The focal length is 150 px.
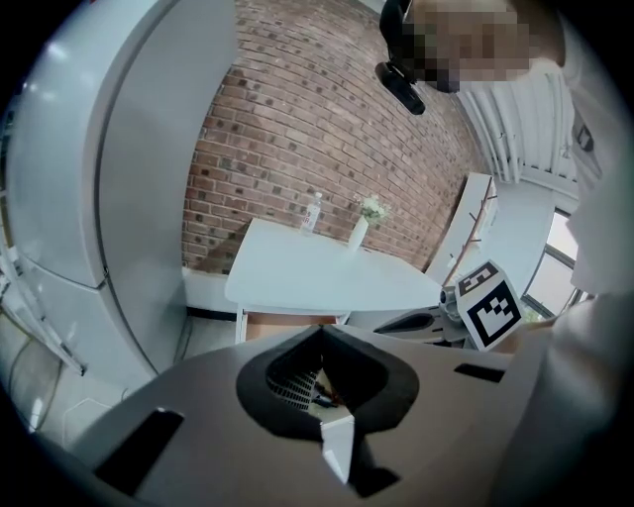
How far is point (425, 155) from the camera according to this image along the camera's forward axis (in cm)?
87.8

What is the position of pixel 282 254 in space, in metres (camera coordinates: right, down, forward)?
(-0.111, 0.012, 0.462)

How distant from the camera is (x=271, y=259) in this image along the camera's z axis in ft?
1.324

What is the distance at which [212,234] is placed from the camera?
676 mm

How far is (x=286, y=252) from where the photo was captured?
1.612ft

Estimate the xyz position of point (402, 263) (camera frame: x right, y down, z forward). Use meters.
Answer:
(0.640, 0.096, 1.038)

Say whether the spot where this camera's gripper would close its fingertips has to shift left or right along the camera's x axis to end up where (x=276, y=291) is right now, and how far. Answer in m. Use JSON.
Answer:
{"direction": "left", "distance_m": 0.092}

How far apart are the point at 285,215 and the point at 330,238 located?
302mm

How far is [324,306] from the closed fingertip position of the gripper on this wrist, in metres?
0.209

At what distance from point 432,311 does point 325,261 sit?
393 mm

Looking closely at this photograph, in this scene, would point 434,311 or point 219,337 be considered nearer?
point 434,311

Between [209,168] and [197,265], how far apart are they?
1.721ft

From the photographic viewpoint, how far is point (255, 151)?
58.3 cm

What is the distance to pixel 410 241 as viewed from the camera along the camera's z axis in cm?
120.6

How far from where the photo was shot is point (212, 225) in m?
0.658

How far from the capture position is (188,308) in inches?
28.66

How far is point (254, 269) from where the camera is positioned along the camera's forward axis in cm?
32.9

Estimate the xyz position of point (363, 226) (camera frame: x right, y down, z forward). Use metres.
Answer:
(0.244, -0.136, 0.783)

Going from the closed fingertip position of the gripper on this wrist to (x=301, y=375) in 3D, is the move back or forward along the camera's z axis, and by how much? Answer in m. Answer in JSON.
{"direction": "back", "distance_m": 0.035}

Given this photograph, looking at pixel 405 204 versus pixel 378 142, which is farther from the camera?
pixel 405 204

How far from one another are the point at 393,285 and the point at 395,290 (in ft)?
0.138

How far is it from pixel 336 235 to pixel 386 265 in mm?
357

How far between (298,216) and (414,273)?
0.832 metres

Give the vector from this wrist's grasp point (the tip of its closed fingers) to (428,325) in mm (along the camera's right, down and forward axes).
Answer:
(136, 43, 47)

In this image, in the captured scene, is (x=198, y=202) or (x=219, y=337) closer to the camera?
(x=198, y=202)

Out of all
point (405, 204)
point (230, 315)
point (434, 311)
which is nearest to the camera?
point (434, 311)

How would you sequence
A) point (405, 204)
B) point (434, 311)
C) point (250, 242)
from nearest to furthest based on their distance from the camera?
point (434, 311) → point (250, 242) → point (405, 204)
